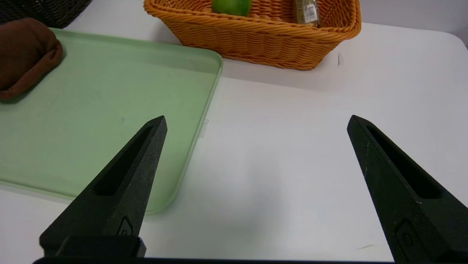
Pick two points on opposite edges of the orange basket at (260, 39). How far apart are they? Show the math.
True size: about 25.6 cm
Edge pixels: (175, 35), (356, 35)
Size in the image = 356 - 175 = 181 px
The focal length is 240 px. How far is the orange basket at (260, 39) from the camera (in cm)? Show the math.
Distance from the camera = focal length * true size / size in the image = 240 * 25.6 / 181 = 33.9 cm
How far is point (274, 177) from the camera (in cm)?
27.3
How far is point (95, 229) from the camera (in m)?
0.065
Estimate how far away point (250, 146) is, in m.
0.297
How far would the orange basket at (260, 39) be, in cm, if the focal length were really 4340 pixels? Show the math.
Distance from the camera = focal length * true size / size in the image = 4340 * 25.6 / 181 = 613.8 cm
